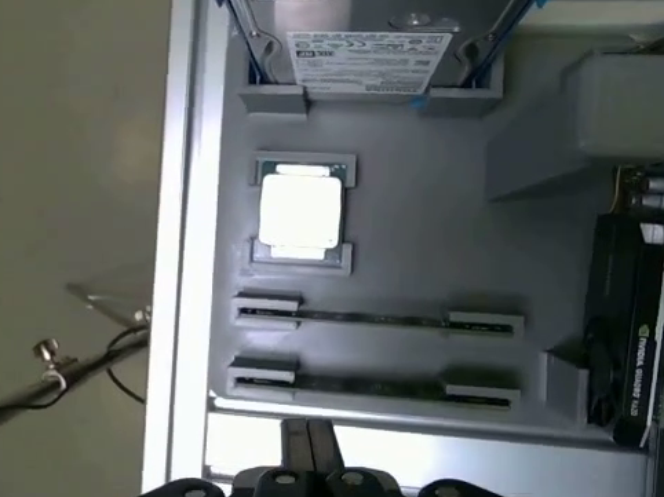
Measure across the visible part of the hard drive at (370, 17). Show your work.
Actual size ~ 9.8 cm
Opposite edges: (237, 20), (519, 15)
Size in pixels = sqrt((519 - 237)**2 + (20 - 15)**2) = 282 px
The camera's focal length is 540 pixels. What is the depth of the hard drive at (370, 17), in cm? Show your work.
Distance = focal length * actual size / size in pixels = 540 * 9.8 / 282 = 18.8 cm
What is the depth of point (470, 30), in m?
0.192
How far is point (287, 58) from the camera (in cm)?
23.2
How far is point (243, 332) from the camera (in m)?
0.299
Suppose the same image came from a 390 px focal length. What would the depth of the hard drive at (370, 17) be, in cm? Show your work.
Distance = focal length * actual size / size in pixels = 390 * 9.8 / 282 = 13.6 cm
